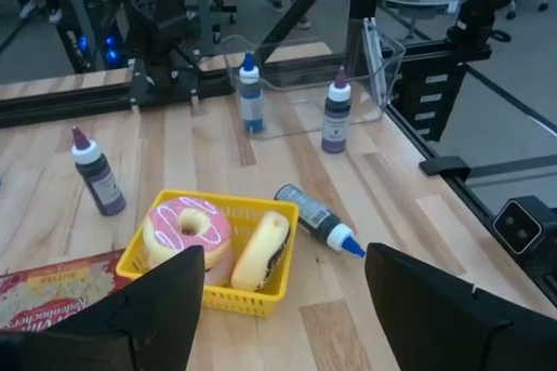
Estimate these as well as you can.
**Question:** how far forward along the gripper's pointing direction is the pale long pastry relative to the finger tips
**Answer:** 0.168 metres.

**Question:** What distance lies between the pink-iced donut and the tips of the gripper?
**Answer:** 0.250 metres.

